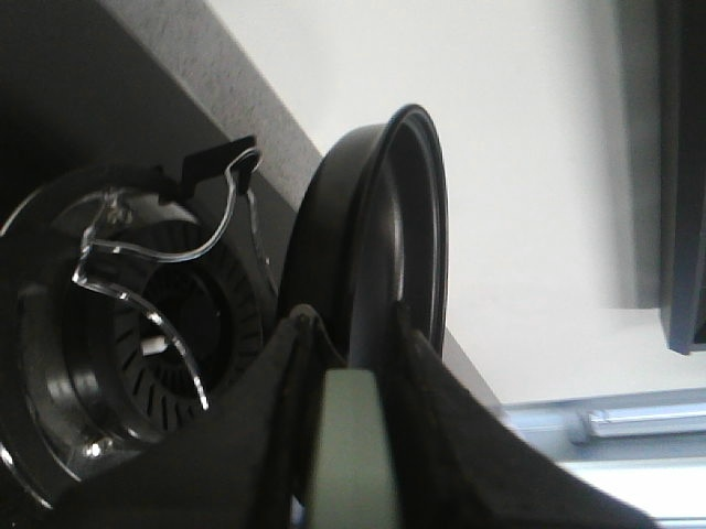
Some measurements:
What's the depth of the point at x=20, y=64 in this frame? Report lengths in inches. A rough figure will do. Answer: 10 inches
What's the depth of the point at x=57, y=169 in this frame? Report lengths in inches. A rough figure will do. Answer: 10 inches
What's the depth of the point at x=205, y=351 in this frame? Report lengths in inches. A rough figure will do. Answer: 11 inches
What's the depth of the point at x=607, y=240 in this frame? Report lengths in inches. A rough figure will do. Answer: 26 inches
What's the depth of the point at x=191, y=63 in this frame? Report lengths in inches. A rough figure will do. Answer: 15 inches
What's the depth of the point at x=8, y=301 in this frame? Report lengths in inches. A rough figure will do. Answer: 8 inches
